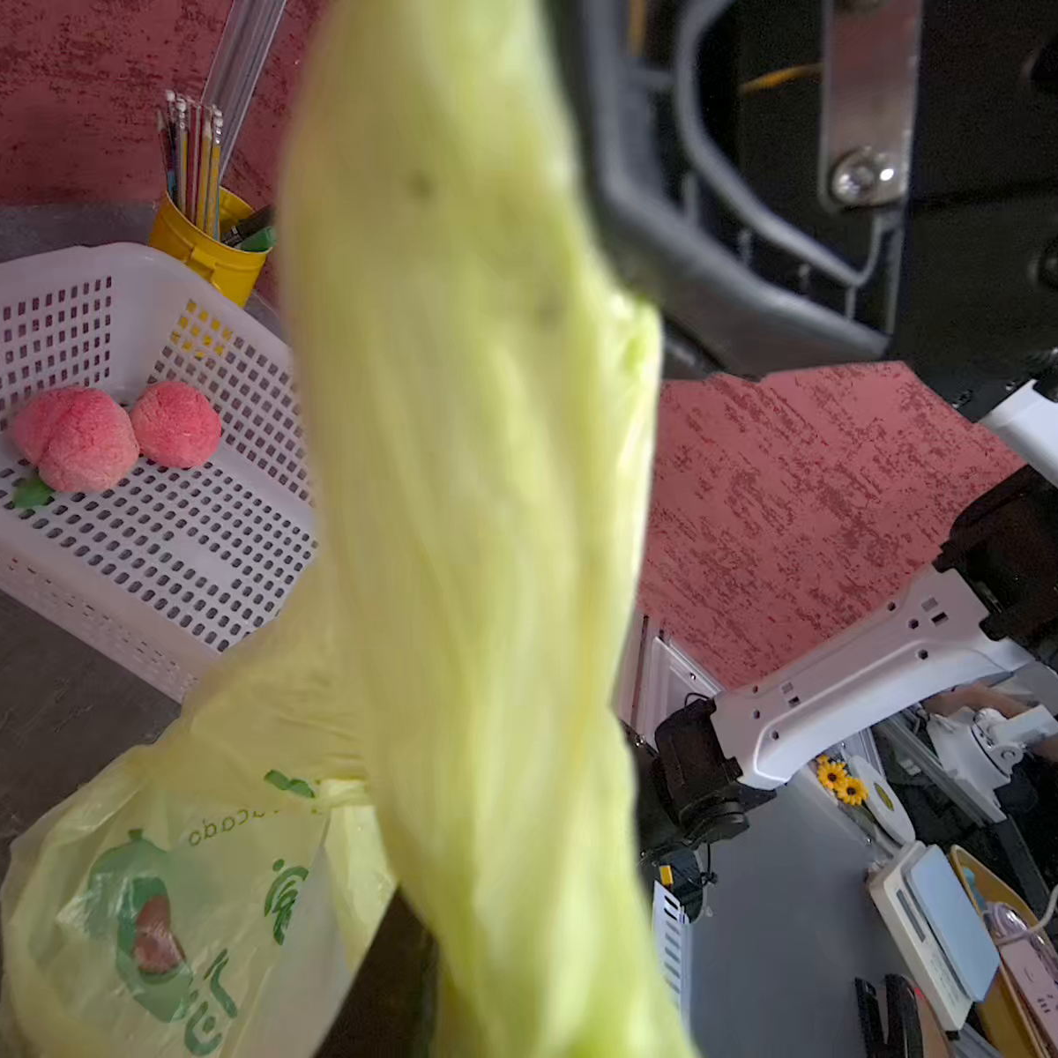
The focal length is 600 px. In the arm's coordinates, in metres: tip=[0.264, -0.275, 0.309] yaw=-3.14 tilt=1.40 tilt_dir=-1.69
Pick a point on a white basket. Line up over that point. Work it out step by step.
White basket: pixel (161, 563)
Where the gripper would land: below the picture
Offset right in the picture ≈ -0.086 m
Offset up in the picture ≈ 0.266 m
Picture right, in the arm's axes = (cos(yaw), sin(yaw)) = (cos(-3.14), sin(-3.14)) = (-1.000, -0.002)
Picture up, in the arm's axes = (-sin(yaw), cos(yaw)) = (0.002, -1.000)
Move = offset right × picture right + offset up × picture up = -0.086 × (-1.000, -0.002) + 0.266 × (0.002, -1.000) = (0.087, -0.266) m
Goal = tip + move = (0.264, -0.275) + (0.087, -0.266) = (0.351, -0.541) m
Distance to move = √(0.087² + (-0.266)²) = 0.280 m
Lined up to begin with (within 0.02 m)? 0.280 ≥ 0.02, so no
